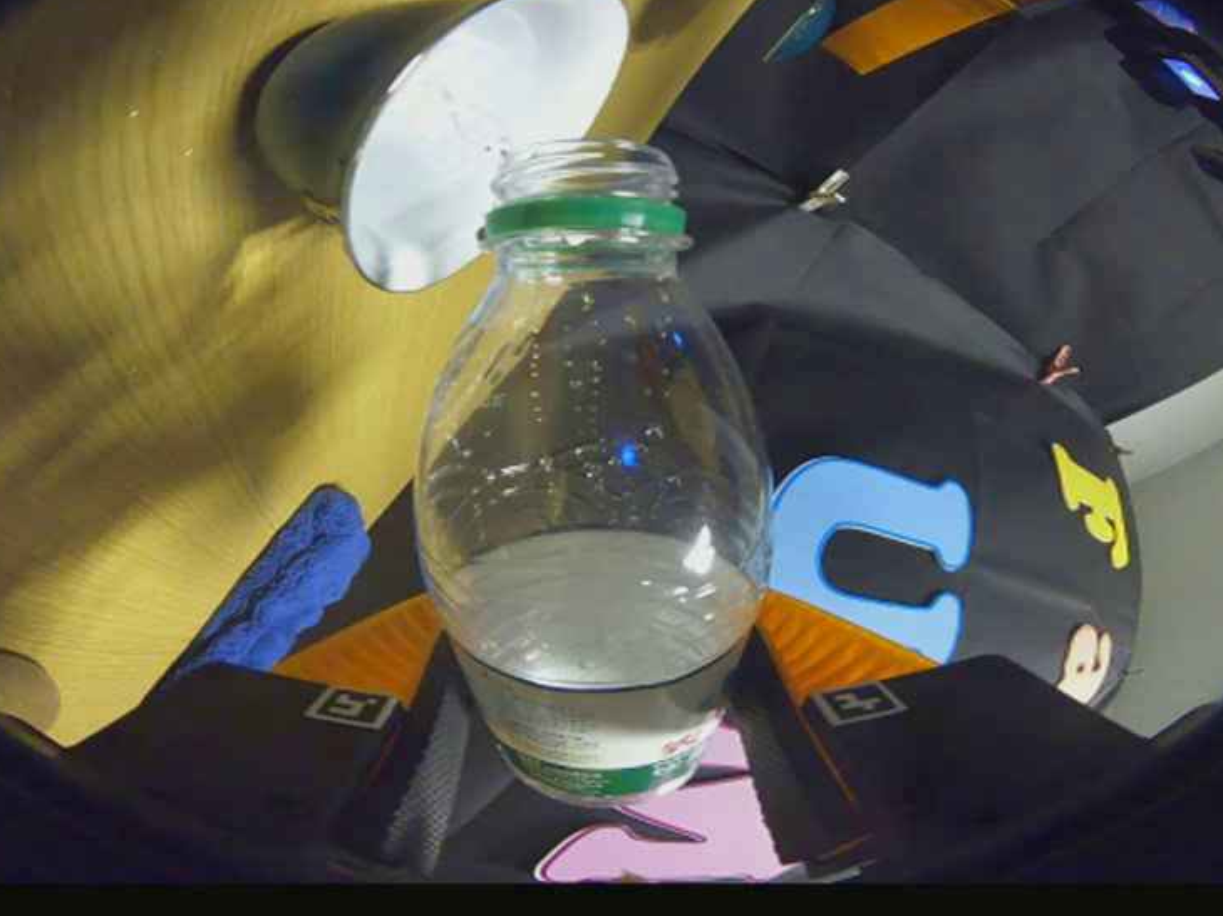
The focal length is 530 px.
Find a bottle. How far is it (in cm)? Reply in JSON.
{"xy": [590, 458], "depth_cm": 7.9}
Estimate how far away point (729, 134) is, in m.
0.558
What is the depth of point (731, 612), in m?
0.086
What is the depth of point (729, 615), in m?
0.086
